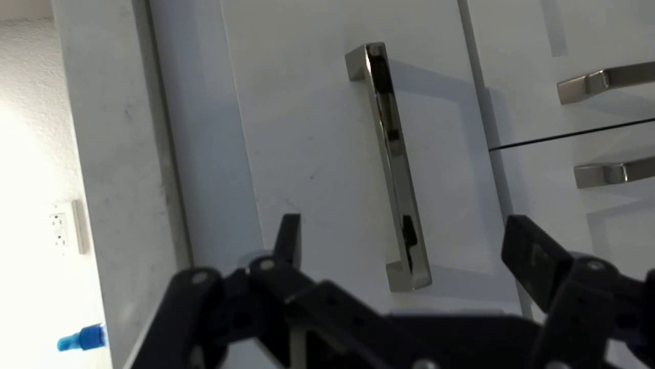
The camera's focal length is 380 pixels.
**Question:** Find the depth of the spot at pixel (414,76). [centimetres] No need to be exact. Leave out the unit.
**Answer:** 25

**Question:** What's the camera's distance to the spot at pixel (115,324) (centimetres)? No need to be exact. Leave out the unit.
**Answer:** 18

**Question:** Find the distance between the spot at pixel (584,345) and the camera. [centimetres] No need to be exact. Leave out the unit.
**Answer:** 8

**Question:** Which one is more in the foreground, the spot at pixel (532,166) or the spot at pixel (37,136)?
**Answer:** spot at pixel (532,166)

